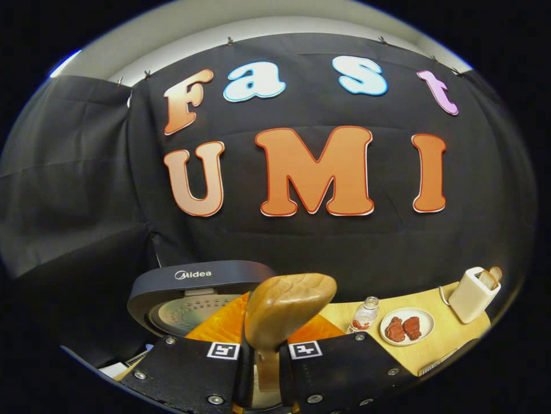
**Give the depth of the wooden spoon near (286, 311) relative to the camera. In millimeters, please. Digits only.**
64

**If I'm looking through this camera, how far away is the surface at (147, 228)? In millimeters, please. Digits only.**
747

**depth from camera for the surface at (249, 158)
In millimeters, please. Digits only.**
562

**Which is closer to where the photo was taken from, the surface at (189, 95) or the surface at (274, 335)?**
surface at (274, 335)

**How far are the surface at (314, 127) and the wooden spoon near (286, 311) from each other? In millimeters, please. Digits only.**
560

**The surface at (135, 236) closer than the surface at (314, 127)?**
no

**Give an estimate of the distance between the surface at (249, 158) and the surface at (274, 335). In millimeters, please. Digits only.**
558

